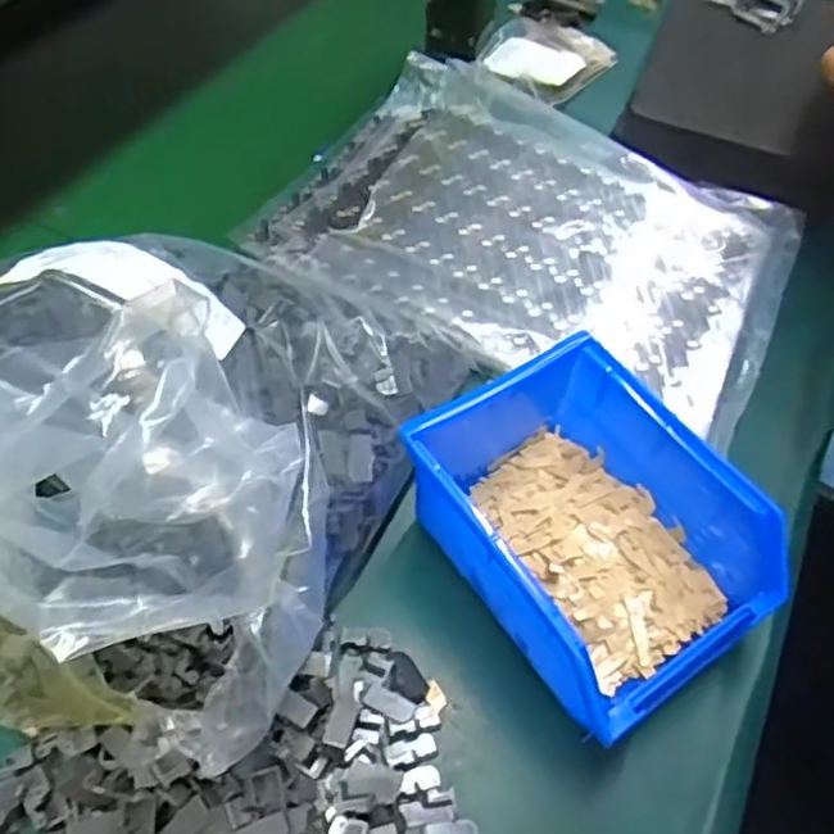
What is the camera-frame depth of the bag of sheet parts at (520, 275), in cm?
48.6
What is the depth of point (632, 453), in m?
0.31
